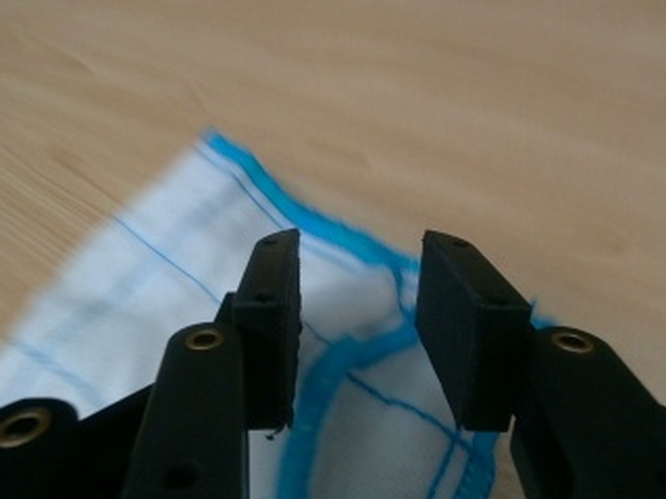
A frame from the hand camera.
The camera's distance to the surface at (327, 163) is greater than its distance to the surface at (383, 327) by 4.1 centimetres.
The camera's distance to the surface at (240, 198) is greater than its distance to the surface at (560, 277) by 3.3 centimetres.
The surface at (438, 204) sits 17.2 centimetres from the camera.
